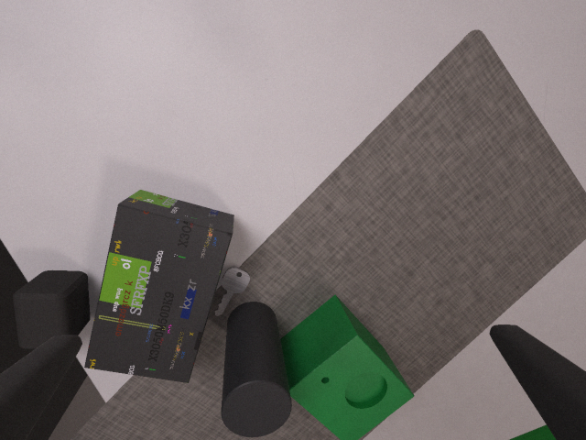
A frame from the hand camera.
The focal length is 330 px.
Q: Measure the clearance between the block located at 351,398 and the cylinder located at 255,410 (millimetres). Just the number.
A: 8
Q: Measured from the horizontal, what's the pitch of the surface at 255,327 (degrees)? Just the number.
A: 90
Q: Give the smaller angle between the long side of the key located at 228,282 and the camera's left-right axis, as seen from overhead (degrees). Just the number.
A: 61
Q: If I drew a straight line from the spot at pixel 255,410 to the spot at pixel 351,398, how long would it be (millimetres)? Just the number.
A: 86
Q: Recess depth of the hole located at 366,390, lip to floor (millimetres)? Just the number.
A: 5
